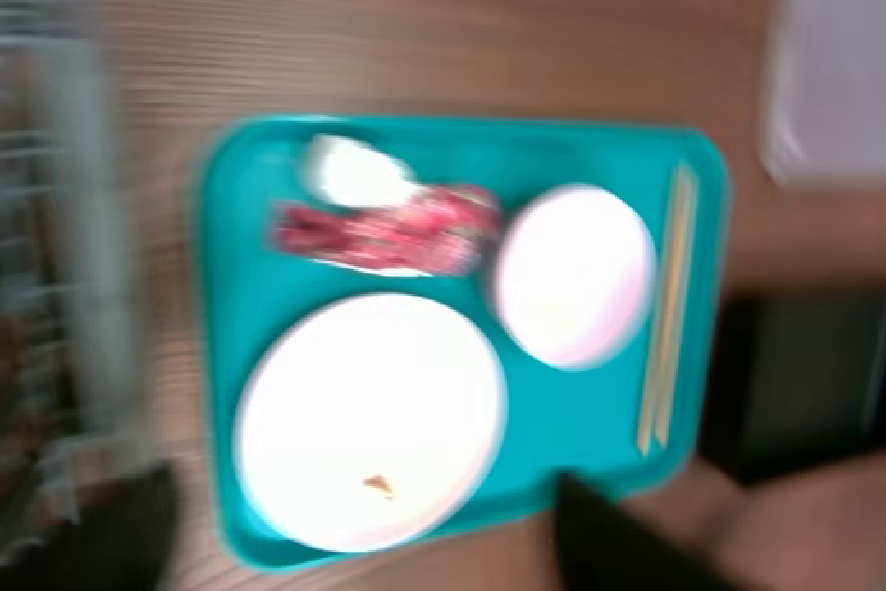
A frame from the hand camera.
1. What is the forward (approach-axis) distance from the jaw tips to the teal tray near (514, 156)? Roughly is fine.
roughly 0.31 m
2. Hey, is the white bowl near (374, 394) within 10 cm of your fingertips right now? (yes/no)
no
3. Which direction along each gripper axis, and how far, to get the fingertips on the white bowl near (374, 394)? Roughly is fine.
right: 0.01 m; down: 0.15 m; forward: 0.23 m
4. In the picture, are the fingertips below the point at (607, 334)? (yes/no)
yes
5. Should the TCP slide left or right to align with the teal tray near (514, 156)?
right
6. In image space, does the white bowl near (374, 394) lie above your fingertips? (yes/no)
yes
